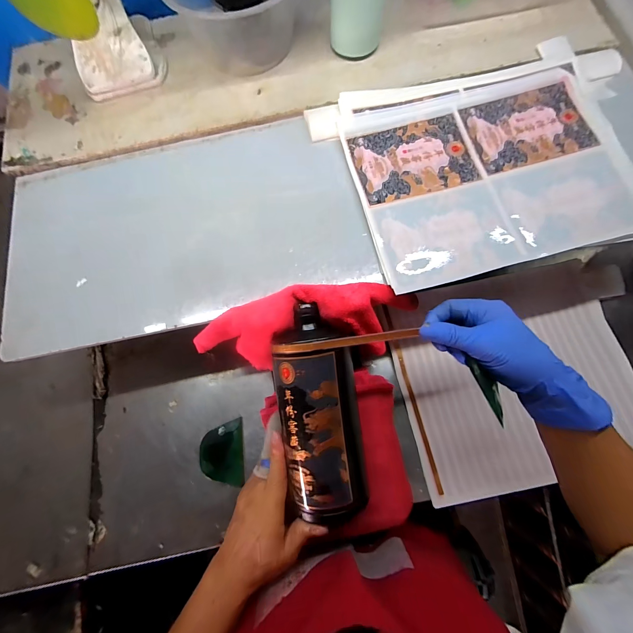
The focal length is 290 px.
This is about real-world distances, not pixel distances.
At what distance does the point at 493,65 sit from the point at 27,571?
0.863m

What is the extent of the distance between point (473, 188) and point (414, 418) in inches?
11.36

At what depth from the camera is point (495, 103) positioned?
0.356 metres

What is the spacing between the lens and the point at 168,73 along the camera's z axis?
384 mm

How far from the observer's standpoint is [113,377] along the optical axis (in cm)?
42.3

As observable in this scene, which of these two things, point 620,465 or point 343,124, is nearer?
point 620,465

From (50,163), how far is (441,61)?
518 mm

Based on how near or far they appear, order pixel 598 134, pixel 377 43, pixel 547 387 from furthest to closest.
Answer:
pixel 377 43 → pixel 598 134 → pixel 547 387

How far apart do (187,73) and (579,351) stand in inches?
25.55

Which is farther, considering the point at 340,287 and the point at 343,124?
the point at 343,124

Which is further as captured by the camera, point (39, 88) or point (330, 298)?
point (39, 88)

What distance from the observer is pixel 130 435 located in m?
0.400

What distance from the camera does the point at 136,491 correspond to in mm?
380

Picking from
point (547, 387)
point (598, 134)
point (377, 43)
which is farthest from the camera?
point (377, 43)

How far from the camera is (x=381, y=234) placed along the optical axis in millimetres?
316

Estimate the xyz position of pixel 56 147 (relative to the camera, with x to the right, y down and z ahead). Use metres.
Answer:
(-0.332, -0.215, 0.368)

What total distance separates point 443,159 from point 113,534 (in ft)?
2.018

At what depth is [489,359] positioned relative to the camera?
0.249m

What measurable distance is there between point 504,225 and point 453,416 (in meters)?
0.244

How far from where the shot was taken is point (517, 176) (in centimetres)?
33.1

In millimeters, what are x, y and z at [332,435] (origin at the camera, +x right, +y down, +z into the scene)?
(15, 106, 257)

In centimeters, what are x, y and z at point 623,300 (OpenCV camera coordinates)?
(44.1, -2.4, 41.5)

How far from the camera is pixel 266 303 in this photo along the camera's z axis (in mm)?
281
